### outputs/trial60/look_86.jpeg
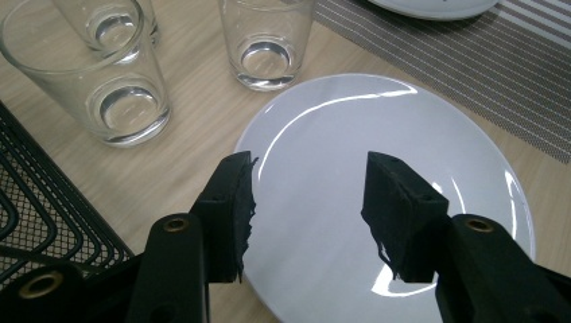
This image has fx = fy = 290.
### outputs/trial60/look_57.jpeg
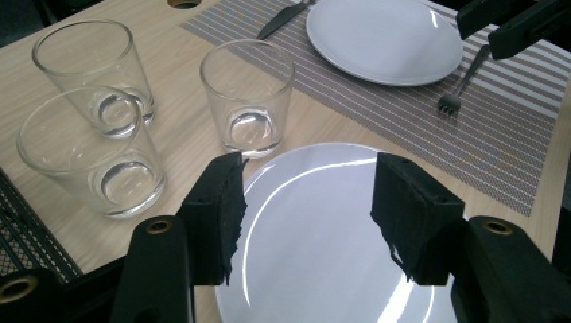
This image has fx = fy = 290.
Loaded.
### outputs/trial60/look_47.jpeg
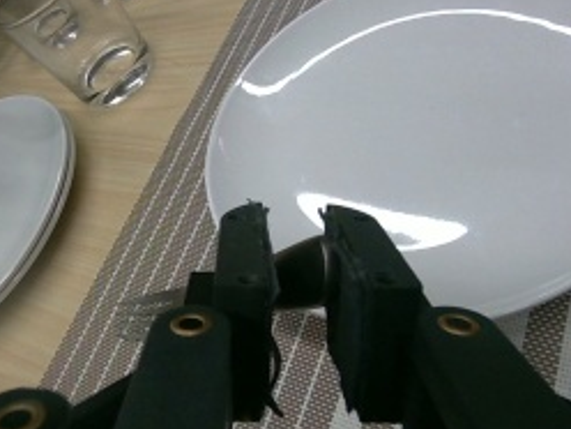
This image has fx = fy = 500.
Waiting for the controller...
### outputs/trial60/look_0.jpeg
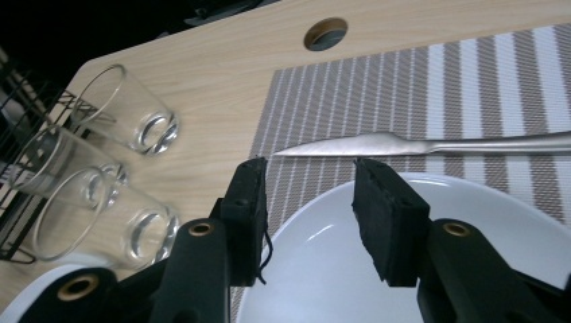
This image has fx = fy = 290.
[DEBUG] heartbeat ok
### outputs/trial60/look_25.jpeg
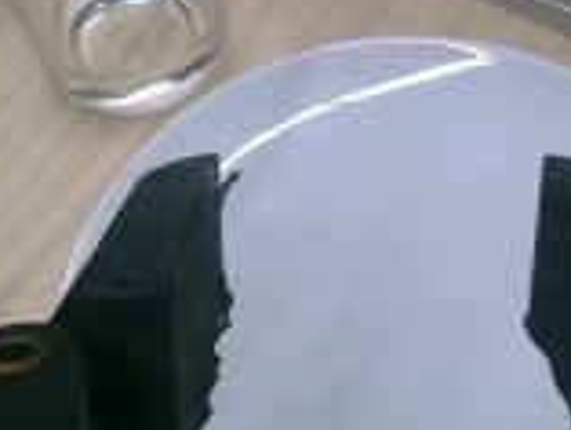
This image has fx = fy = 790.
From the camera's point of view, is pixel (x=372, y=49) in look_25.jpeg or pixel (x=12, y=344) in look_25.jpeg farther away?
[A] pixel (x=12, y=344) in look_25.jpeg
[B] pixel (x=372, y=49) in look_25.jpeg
[B]
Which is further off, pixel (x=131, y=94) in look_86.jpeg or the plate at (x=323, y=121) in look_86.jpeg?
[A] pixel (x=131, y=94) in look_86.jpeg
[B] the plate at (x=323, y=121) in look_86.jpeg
[B]
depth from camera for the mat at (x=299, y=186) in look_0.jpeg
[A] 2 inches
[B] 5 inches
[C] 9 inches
[C]
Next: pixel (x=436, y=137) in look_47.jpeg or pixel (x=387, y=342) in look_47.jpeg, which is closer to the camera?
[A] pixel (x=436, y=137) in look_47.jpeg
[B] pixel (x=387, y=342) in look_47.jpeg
[B]
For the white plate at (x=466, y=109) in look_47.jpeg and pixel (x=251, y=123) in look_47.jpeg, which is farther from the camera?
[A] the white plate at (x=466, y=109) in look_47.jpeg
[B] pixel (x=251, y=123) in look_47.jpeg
[B]
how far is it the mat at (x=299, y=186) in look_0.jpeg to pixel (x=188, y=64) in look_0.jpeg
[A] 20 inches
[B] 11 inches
[B]
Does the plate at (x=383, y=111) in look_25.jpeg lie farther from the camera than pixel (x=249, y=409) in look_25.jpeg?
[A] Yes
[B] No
[A]
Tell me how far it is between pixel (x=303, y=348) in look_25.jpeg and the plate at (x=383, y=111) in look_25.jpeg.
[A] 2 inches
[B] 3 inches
[B]
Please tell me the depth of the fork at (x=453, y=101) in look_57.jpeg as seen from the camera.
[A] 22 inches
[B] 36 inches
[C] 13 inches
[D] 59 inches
[C]
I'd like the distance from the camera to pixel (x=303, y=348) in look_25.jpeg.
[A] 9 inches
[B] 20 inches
[A]
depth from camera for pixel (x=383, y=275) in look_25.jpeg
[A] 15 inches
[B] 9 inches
[B]
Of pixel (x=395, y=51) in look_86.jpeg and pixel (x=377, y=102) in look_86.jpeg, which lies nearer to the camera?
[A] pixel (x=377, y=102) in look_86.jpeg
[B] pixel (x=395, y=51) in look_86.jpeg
[A]
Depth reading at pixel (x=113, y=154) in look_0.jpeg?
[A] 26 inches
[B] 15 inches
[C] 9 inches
[B]
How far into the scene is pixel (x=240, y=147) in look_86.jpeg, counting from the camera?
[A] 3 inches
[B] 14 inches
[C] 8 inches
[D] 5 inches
[C]
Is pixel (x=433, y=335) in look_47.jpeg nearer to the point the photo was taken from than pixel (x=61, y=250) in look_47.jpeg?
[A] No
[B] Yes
[B]
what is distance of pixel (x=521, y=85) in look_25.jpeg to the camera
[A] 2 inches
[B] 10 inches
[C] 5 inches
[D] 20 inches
[B]
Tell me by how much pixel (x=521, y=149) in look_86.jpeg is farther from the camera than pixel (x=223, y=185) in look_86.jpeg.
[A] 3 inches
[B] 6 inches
[B]
